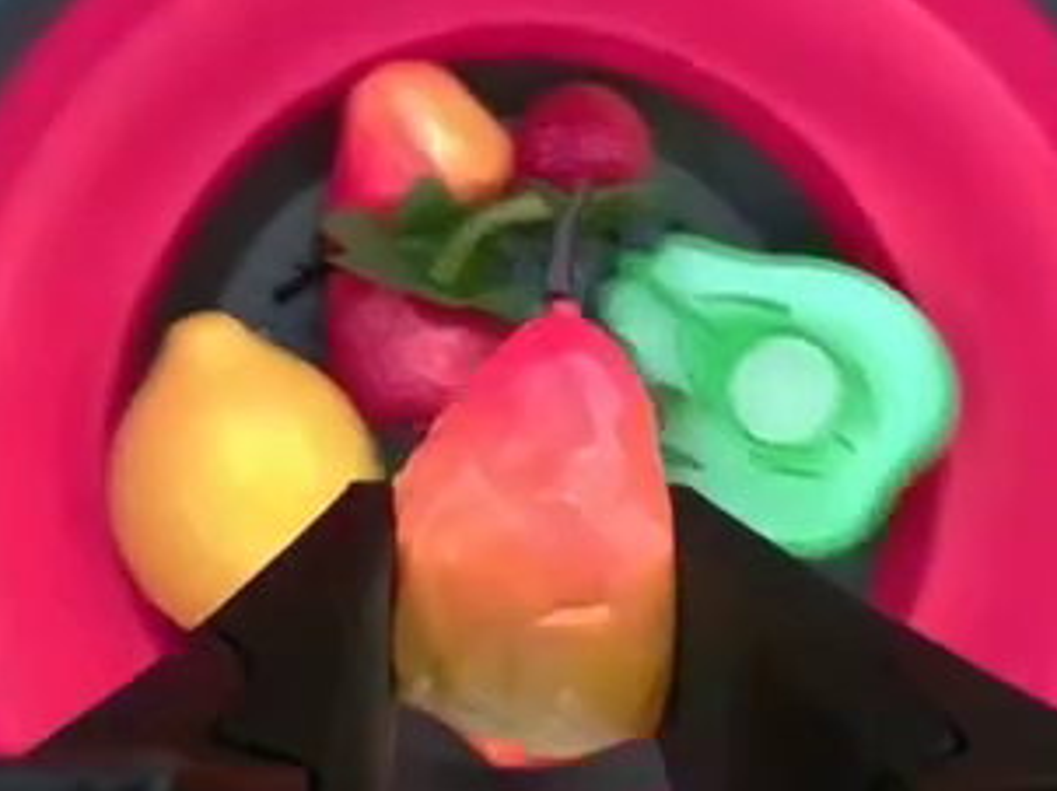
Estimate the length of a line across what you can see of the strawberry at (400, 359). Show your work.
Actual size ≈ 2.2 cm
Opposite edges: (380, 425), (420, 298)
Size in pixels = sqrt((420 - 380)^2 + (425 - 298)^2) = 133 px
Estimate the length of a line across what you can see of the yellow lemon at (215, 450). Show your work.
Actual size ≈ 4.1 cm
Opposite edges: (112, 532), (318, 369)
Size in pixels = sqrt((318 - 112)^2 + (532 - 369)^2) = 263 px
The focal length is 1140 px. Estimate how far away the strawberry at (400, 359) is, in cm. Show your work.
Distance = focal length * actual size / size in pixels = 1140 * 2.2 / 133 = 18.9 cm
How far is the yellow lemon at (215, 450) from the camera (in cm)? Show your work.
Distance = focal length * actual size / size in pixels = 1140 * 4.1 / 263 = 17.8 cm
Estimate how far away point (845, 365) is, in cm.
18.9
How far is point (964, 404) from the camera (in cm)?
18.6
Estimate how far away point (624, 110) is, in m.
0.20
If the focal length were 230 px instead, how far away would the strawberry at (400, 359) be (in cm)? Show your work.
Distance = focal length * actual size / size in pixels = 230 * 2.2 / 133 = 3.8 cm
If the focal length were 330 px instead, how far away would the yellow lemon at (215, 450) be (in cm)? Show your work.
Distance = focal length * actual size / size in pixels = 330 * 4.1 / 263 = 5.1 cm
